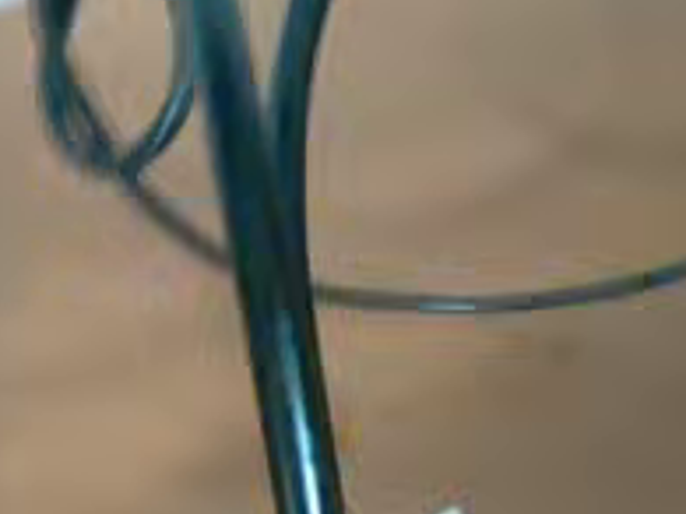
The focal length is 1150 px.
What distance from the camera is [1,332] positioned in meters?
0.28

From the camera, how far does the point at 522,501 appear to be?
248 millimetres

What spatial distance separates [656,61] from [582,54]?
0.056ft

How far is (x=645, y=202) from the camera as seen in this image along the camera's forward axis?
25.7 centimetres

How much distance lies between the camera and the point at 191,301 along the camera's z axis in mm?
274

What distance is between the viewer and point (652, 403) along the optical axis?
24.7cm

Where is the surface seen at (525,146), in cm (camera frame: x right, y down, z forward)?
(4.3, -2.6, 26.5)

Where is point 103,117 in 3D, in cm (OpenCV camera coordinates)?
(-6.0, -3.5, 28.9)

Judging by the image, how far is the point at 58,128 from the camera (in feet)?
0.94

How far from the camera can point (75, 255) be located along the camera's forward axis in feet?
0.93

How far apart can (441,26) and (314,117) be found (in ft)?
0.12

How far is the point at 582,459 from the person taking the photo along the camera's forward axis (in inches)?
9.73

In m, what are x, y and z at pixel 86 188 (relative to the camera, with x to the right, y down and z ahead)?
(-0.064, -0.017, 0.287)

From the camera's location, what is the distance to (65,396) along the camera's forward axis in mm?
275
